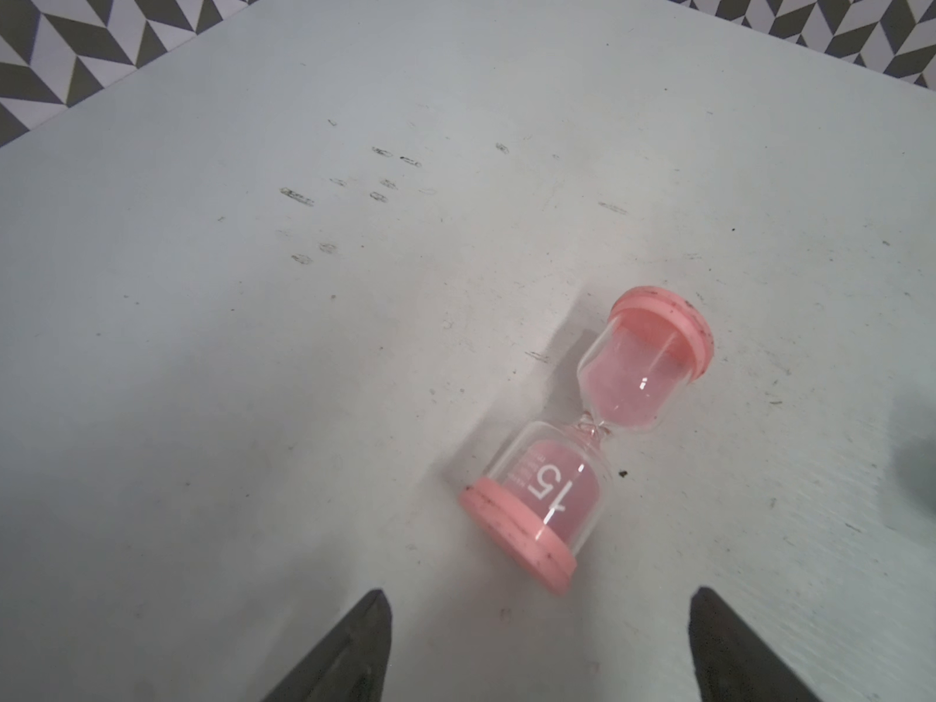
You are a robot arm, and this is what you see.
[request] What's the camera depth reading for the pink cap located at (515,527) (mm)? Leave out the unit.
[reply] 118
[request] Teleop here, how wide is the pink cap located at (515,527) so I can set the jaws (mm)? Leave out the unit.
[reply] 13
